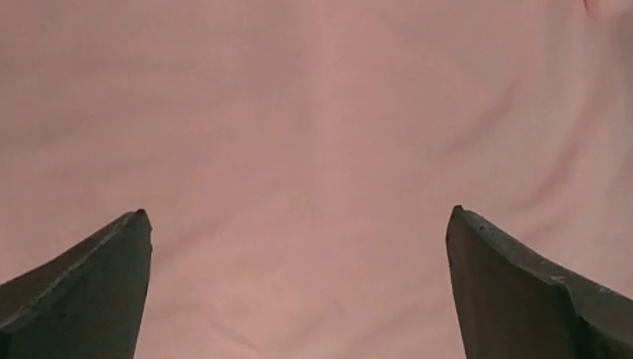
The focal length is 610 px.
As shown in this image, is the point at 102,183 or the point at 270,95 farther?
the point at 270,95

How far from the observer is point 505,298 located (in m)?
0.109

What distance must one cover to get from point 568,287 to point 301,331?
0.696ft

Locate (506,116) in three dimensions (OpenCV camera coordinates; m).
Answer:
(0.108, -0.036, 0.350)

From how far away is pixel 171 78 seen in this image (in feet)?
0.798

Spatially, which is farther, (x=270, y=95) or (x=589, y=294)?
(x=270, y=95)

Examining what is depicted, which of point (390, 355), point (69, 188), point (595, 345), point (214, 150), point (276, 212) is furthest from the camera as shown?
point (390, 355)

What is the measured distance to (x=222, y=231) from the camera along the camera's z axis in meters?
0.266

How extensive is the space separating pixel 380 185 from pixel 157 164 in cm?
11.5

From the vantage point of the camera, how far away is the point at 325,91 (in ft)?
0.927

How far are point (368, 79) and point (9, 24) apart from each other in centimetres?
15.8

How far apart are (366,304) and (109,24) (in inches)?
7.18

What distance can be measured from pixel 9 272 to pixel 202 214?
0.076 metres

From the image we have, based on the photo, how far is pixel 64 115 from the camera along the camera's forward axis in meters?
0.224

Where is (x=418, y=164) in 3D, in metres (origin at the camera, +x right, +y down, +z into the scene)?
(0.053, -0.008, 0.320)

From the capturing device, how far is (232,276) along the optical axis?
0.892ft

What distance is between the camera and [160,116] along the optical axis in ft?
0.799

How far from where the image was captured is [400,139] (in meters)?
0.310

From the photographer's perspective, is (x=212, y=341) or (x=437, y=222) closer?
(x=212, y=341)

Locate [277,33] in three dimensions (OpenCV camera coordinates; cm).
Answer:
(-1.7, -6.4, 26.5)

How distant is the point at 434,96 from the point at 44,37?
0.622 feet

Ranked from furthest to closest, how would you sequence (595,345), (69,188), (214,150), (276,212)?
(276,212), (214,150), (69,188), (595,345)

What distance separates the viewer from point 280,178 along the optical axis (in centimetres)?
27.7
